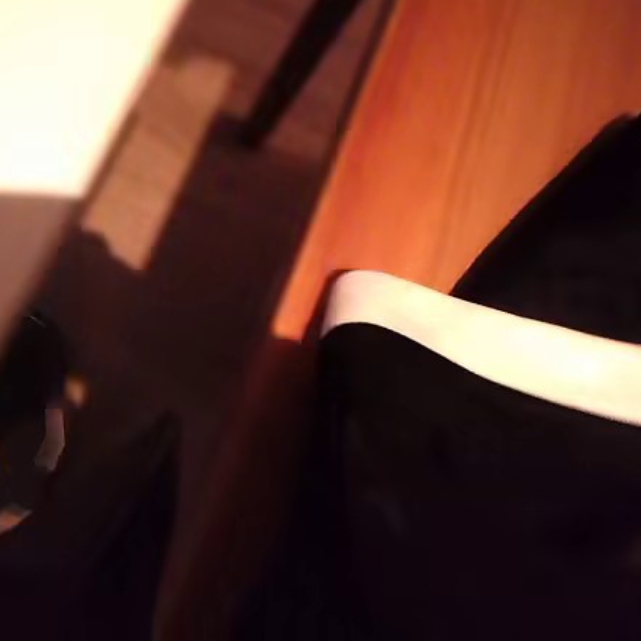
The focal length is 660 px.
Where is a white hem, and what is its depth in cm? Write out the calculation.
Location: (505, 344)
Edges: (512, 387), (529, 319)
Apparent span = √((529 − 512)² + (387 − 319)²) = 70 px
True span ≈ 2.6 cm
Depth = focal length × true span ÷ apparent span = 660 × 2.6 ÷ 70 = 24.5 cm
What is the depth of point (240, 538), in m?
0.203
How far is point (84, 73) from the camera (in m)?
0.217
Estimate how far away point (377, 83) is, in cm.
26.6
